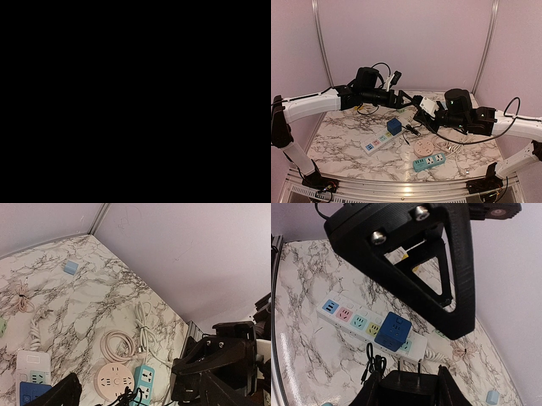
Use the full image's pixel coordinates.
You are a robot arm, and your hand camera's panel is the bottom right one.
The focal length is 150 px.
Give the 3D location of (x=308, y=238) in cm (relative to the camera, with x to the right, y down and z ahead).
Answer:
(-44.0, -30.3, 53.3)

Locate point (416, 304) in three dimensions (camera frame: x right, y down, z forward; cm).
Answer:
(0.6, 0.0, 6.7)

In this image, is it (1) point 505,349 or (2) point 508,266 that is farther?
(1) point 505,349

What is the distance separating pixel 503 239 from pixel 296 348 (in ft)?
2.484

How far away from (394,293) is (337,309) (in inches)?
12.59

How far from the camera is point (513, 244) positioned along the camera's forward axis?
0.416 metres

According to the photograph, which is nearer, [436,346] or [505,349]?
[436,346]

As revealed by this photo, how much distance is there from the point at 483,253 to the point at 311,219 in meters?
0.757

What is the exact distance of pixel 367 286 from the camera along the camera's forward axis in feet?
1.518

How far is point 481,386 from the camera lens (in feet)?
1.271

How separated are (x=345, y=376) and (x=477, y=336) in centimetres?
48.8

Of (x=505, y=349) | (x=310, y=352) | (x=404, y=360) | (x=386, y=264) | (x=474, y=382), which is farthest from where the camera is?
(x=505, y=349)

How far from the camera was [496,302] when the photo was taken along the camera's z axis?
523mm

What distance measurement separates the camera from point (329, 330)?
13.03 inches

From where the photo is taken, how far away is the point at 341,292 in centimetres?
41.2

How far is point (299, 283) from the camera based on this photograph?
0.367 meters

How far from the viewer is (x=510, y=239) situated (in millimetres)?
418
